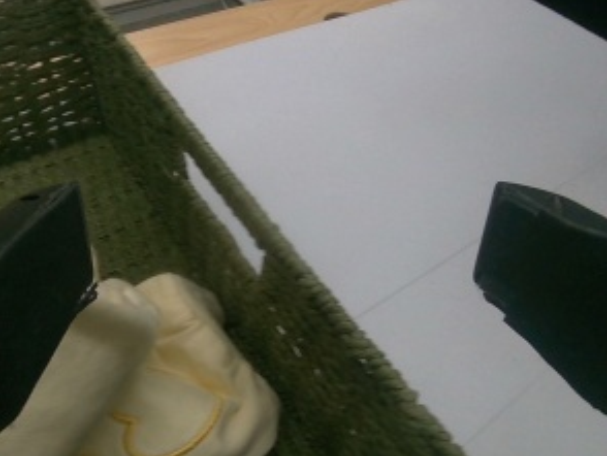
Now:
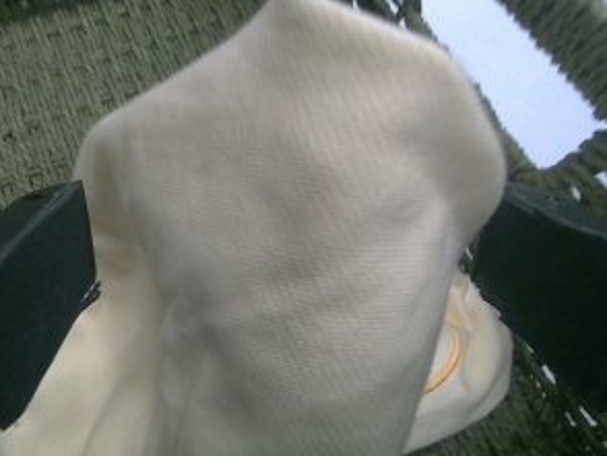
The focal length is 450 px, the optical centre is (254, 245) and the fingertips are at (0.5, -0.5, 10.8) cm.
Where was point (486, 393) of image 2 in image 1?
[246, 446]
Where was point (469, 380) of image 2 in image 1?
[228, 437]
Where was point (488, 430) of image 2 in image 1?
out of view
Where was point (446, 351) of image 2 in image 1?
[201, 420]
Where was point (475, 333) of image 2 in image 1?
[240, 401]
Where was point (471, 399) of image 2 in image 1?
[229, 452]
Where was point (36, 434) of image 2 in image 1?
out of view
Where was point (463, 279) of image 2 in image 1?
[234, 361]
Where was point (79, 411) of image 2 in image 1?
out of view
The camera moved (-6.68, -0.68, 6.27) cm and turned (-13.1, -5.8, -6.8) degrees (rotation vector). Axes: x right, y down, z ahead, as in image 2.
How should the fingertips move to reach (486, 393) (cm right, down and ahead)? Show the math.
Same point in image 1: (246, 446)
Lens distortion: small
Corrected for the turn = (246, 446) rotated by (13.1, 5.8, 6.8) degrees = (274, 333)
Disparity in x = 274 - 486 = -212 px
Pixels from centre = 274 - 254 = 20 px
Depth = (focal length * move right - pixels from centre * move ahead) / disparity = (450 * (-6.68) - 20 * 6.27) / (-212) = (-3006 - 125.4) / (-212) = -3131.4 / (-212) = 14.8 cm
Right of the camera = (x - centre x) * depth / focal length = (486 - 254) * 14.8 / 450 = 7.6 cm
Down from the camera = (y - centre y) * depth / focal length = (393 - 245) * 14.8 / 450 = 4.9 cm
From the fingertips = (right, down, depth) - fingertips = (7.6, 4.9, 14.8) - (0.5, -0.5, 10.8) = (7.1, 5.4, 4.0) cm
Would the fingertips close on that exact spot? no
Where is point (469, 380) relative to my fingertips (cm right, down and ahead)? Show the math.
Same point in image 1: (228, 437)
Lens distortion: small
Corrected for the turn = (228, 437) rotated by (13.1, 5.8, 6.8) degrees = (259, 323)
Disparity in x = 259 - 469 = -210 px
Pixels from centre = 259 - 254 = 5 px
Depth = (focal length * move right - pixels from centre * move ahead) / disparity = (450 * (-6.68) - 5 * 6.27) / (-210) = (-3006 - 31.35) / (-210) = -3037.35 / (-210) = 14.5 cm
Right of the camera = (x - centre x) * depth / focal length = (469 - 254) * 14.5 / 450 = 6.9 cm
Down from the camera = (y - centre y) * depth / focal length = (380 - 245) * 14.5 / 450 = 4.3 cm
From the fingertips = (right, down, depth) - fingertips = (6.9, 4.3, 14.5) - (0.5, -0.5, 10.8) = (6.4, 4.8, 3.7) cm
Would the fingertips close on that exact spot? no
